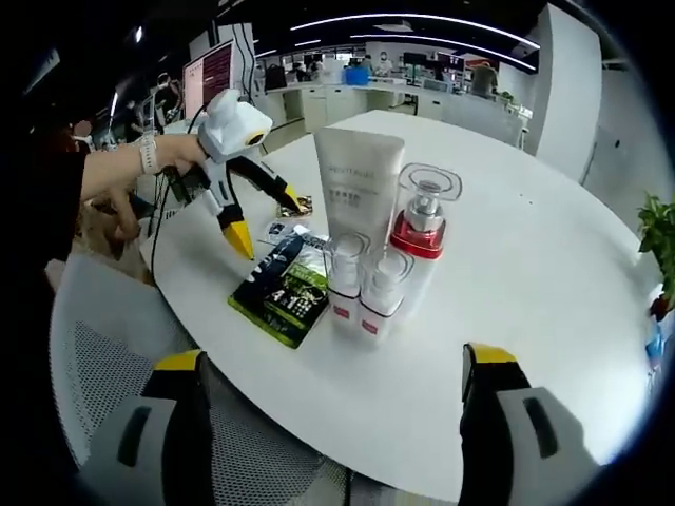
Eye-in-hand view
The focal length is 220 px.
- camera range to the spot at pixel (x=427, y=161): 19.6 inches.
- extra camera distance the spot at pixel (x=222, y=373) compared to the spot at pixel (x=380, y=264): 2.3 inches.
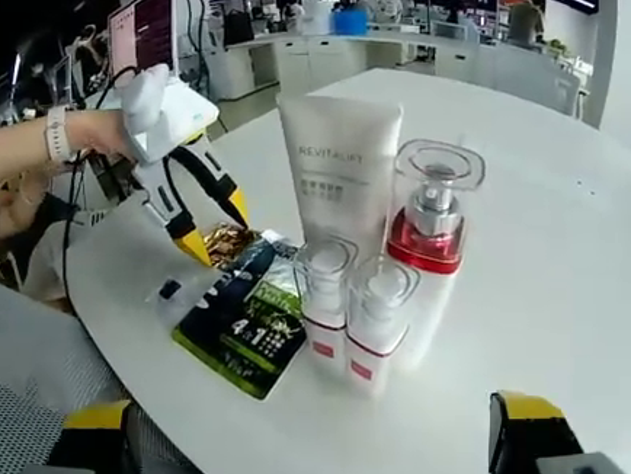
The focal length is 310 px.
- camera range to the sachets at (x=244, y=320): 10.2 inches.
